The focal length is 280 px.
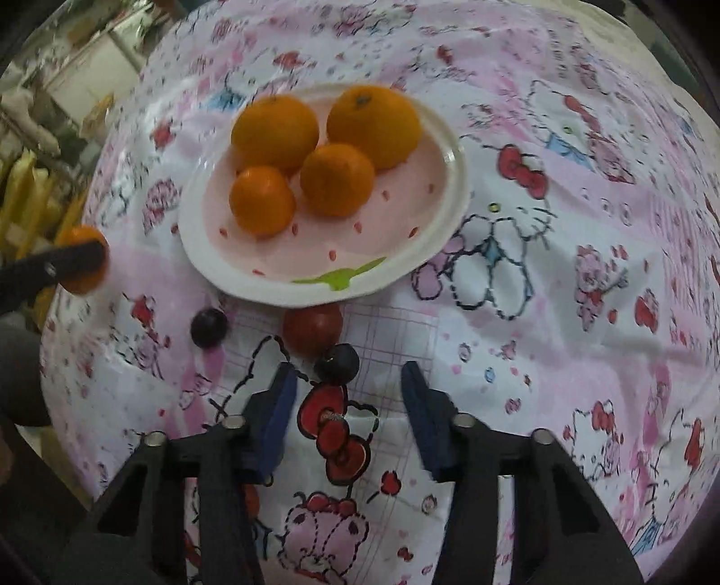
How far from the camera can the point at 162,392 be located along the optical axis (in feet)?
0.47

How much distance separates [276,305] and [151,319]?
0.370 ft

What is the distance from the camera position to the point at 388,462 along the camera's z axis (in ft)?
0.40

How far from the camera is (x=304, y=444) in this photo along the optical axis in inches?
5.29

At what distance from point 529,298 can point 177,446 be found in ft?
0.58

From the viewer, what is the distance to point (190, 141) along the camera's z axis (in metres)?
0.20

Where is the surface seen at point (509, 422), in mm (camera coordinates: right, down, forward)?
(84, 64, 117)

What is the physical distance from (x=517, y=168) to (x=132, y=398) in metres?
0.32

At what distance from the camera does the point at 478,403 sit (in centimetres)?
12.3

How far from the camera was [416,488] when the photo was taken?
112 mm

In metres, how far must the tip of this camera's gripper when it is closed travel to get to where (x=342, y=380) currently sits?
0.007

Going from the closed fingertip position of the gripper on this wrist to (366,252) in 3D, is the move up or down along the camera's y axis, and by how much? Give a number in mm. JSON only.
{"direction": "up", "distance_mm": 64}

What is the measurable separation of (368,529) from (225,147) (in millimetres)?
274

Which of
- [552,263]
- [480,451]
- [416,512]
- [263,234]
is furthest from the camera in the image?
[263,234]

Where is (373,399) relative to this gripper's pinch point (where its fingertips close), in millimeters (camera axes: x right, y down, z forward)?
(11, 15, 7)

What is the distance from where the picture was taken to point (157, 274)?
173 mm

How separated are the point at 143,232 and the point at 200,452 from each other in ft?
0.66

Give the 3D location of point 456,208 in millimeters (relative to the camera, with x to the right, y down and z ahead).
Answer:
(59, -50, 139)

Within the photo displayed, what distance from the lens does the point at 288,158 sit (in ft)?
0.54

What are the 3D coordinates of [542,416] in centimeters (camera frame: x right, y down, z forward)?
(10.7, 6.5, 11.6)

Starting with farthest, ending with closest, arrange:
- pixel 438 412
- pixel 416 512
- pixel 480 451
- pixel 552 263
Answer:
pixel 552 263
pixel 416 512
pixel 438 412
pixel 480 451

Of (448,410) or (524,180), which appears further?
(524,180)

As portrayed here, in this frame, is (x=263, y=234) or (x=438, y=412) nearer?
(x=438, y=412)

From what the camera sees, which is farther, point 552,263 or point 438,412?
point 552,263

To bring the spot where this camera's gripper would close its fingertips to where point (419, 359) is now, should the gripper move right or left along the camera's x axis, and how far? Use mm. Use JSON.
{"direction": "right", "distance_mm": 34}

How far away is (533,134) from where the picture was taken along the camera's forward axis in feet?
0.53

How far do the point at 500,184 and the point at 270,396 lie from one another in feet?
0.60
